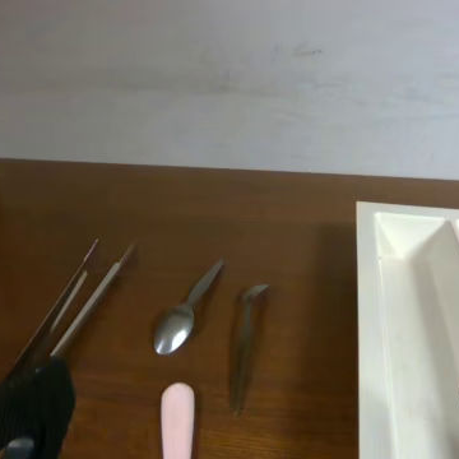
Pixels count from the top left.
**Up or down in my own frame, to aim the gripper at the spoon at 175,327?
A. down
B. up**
A

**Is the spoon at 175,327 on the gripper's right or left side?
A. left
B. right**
A

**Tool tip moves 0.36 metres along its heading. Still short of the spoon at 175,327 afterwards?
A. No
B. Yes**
A

